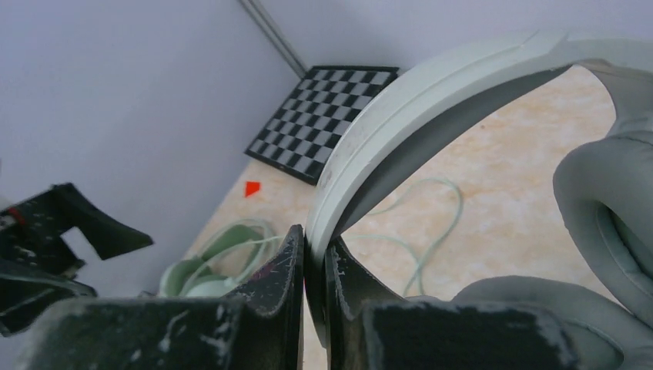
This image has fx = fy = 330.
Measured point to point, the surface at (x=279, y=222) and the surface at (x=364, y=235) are 8 inches apart.
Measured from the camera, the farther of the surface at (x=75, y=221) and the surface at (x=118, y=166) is the surface at (x=118, y=166).
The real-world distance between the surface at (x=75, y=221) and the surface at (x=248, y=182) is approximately 18 inches.
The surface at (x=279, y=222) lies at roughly 27 inches from the camera.
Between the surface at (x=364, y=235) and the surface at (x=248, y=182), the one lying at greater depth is the surface at (x=248, y=182).
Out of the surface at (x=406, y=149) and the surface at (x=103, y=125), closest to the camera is the surface at (x=406, y=149).
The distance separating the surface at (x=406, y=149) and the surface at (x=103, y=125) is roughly 30 inches.
